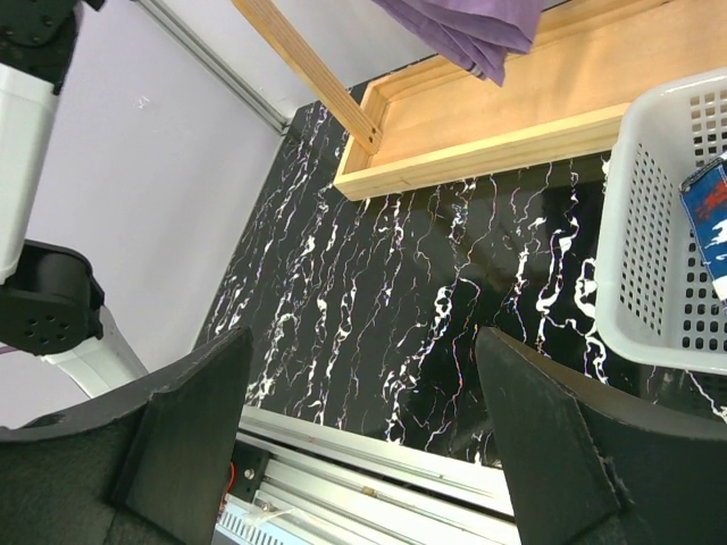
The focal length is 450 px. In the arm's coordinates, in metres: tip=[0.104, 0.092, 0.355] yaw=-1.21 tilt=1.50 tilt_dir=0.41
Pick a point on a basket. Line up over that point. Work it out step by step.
Basket: at (660, 317)
Spot straight below the gripper: (604, 487)
Error right in the image: about 0.089 m
Error up in the image: about 0.125 m
Image right, in the arm's axes = (cos(yaw), sin(yaw)) = (cos(-1.21), sin(-1.21)) = (0.353, -0.936)
Image up, in the arm's axes = (-sin(yaw), cos(yaw)) = (0.936, 0.353)
Move = error right * image right + error up * image up = 0.089 * (0.353, -0.936) + 0.125 * (0.936, 0.353) = (0.148, -0.039) m
New position = tip + move = (0.104, 0.092) + (0.148, -0.039) = (0.252, 0.053) m
Length of the move = sqrt(0.148^2 + (-0.039)^2) = 0.153 m
Lined up before moving (within 0.02 m)? 0.153 >= 0.02, so no
